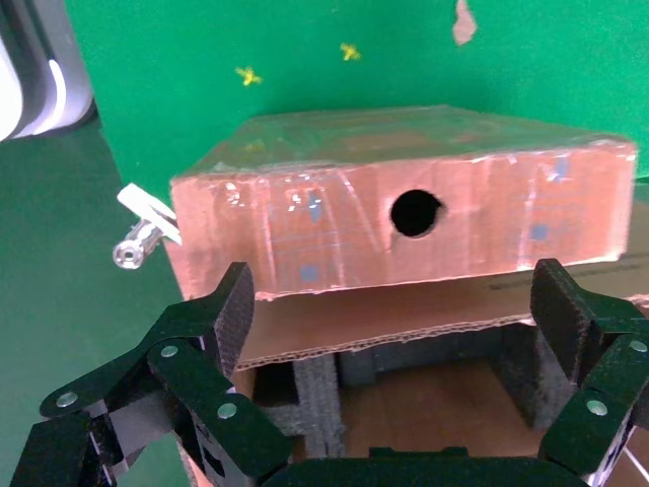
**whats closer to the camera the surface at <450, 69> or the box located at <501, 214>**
the box located at <501, 214>

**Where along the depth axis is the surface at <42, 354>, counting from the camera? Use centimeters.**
about 47.3 centimeters

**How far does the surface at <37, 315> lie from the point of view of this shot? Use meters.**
about 0.456 meters

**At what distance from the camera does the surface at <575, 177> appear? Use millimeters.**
about 173 millimeters

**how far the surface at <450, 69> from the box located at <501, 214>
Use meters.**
about 0.216 meters

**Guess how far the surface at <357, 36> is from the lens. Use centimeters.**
about 34.3 centimeters

